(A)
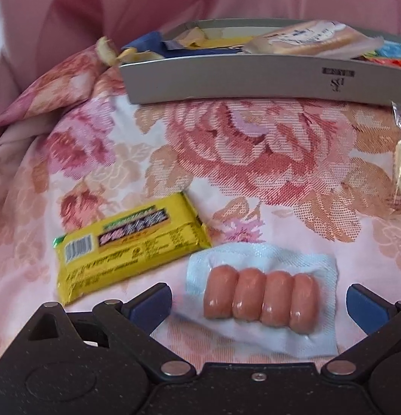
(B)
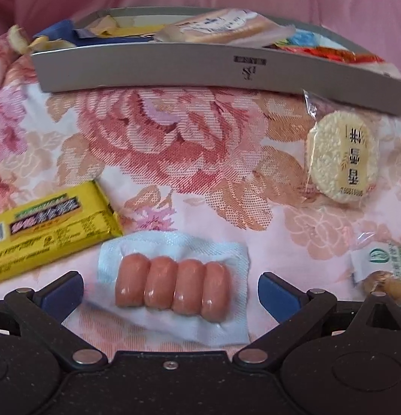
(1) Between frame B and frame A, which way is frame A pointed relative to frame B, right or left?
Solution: left
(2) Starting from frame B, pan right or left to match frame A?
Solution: left
